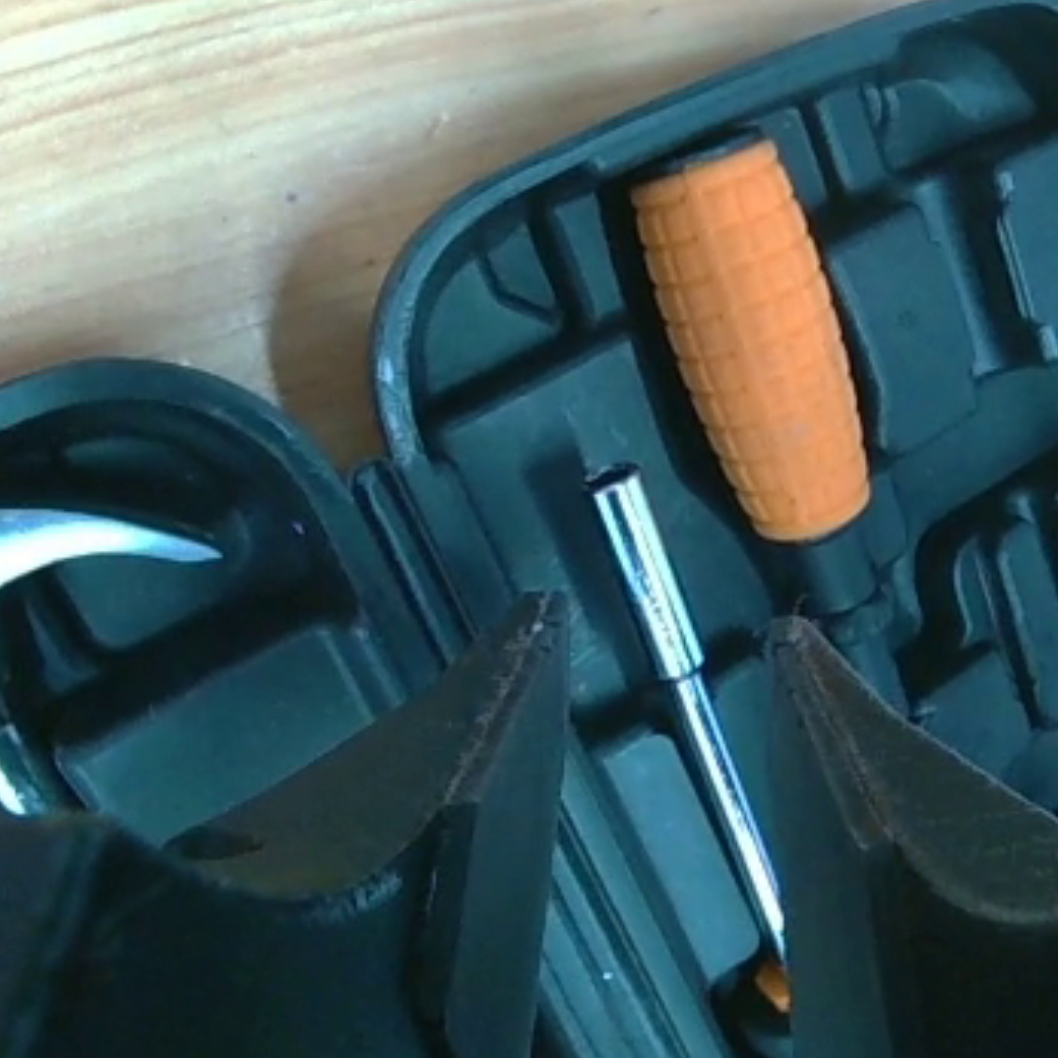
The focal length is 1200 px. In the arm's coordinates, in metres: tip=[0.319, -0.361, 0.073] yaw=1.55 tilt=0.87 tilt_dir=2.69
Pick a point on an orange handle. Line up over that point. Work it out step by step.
Orange handle: at (727, 242)
Spot straight below the gripper: (559, 581)
Offset right in the image: about 0.021 m
Offset up in the image: about 0.051 m
Image right, in the arm's axes = (cos(yaw), sin(yaw)) = (cos(1.55), sin(1.55)) = (0.021, 1.000)
Image up, in the arm's axes = (-sin(yaw), cos(yaw)) = (-1.000, 0.021)
Move = offset right * image right + offset up * image up = 0.021 * (0.021, 1.000) + 0.051 * (-1.000, 0.021) = (-0.051, 0.022) m
Goal = tip + move = (0.319, -0.361) + (-0.051, 0.022) = (0.268, -0.339) m
Length of the move = sqrt((-0.051)^2 + 0.022^2) = 0.056 m
Already lined up (within 0.02 m)? 0.056 >= 0.02, so no
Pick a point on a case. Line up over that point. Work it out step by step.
Case: at (1053, 596)
Spot straight below the gripper: (559, 581)
Offset right in the image: about 0.100 m
Offset up in the image: about -0.009 m
Image right, in the arm's axes = (cos(yaw), sin(yaw)) = (cos(1.55), sin(1.55)) = (0.021, 1.000)
Image up, in the arm's axes = (-sin(yaw), cos(yaw)) = (-1.000, 0.021)
Move = offset right * image right + offset up * image up = 0.100 * (0.021, 1.000) + (-0.009) * (-1.000, 0.021) = (0.011, 0.100) m
Goal = tip + move = (0.319, -0.361) + (0.011, 0.100) = (0.330, -0.261) m
Length of the move = sqrt(0.011^2 + 0.100^2) = 0.101 m
Already lined up (within 0.02 m)? 0.101 >= 0.02, so no
